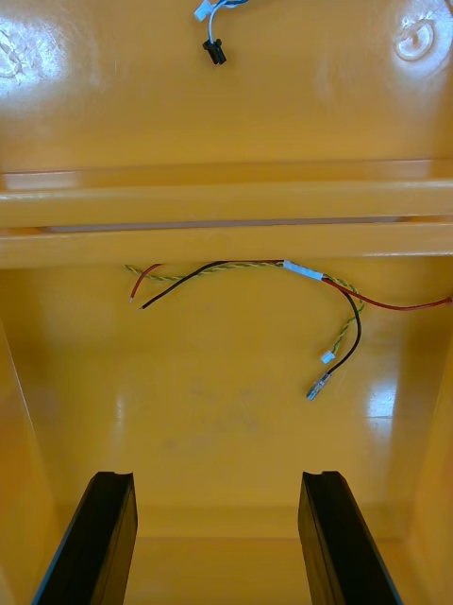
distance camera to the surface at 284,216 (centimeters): 15.4
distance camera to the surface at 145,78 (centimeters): 19.1
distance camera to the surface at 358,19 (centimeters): 17.9
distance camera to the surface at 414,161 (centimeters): 20.2
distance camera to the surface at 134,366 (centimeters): 25.8
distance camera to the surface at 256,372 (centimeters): 25.8
